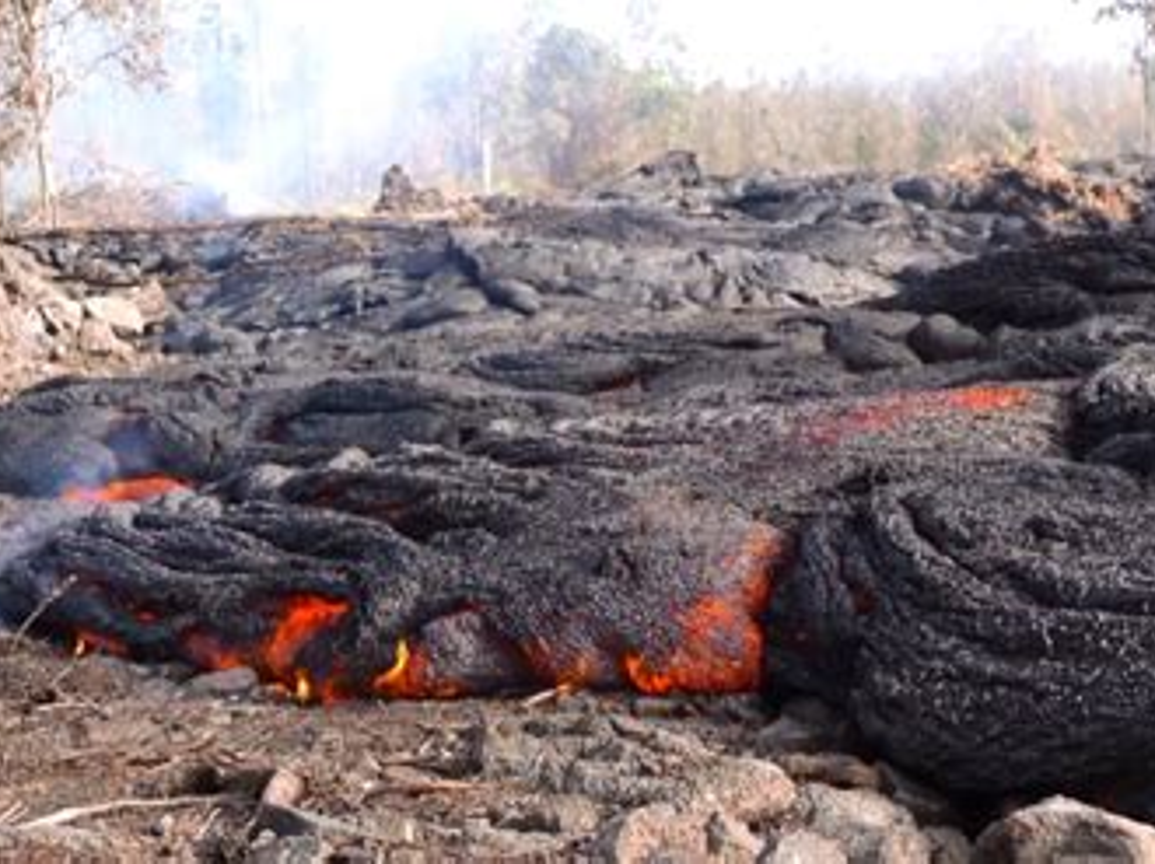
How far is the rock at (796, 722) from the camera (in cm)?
411.7
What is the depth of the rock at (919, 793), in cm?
364.3
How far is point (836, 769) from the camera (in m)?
3.727
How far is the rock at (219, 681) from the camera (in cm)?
508.2
